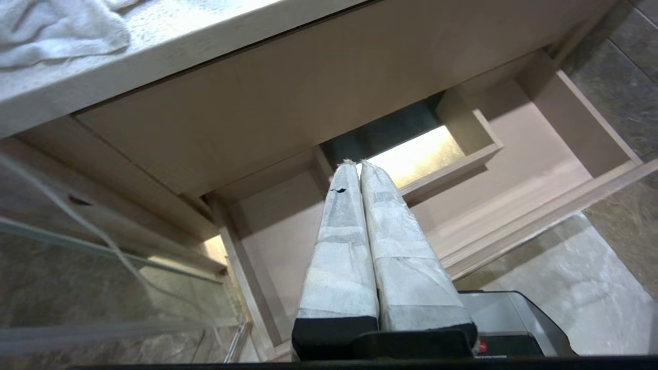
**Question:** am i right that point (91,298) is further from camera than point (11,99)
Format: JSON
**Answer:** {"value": true}

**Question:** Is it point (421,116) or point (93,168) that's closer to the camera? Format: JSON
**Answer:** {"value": "point (93,168)"}

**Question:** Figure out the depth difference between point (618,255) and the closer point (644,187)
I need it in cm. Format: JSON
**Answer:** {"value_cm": 16.4}

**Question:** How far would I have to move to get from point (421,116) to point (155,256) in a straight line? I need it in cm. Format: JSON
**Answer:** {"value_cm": 78.2}

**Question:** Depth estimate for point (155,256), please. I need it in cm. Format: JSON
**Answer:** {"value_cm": 62.6}

